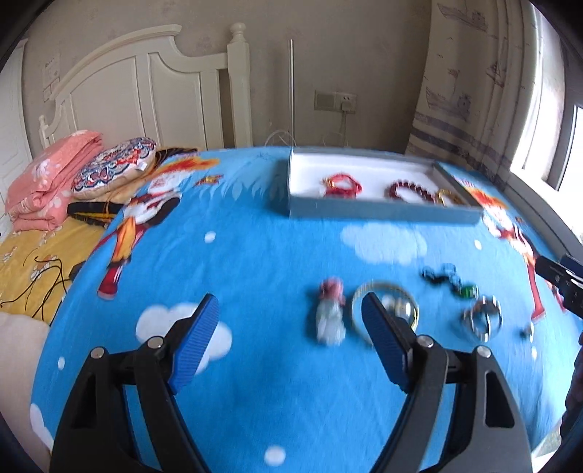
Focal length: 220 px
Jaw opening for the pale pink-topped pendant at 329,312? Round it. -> 2cm
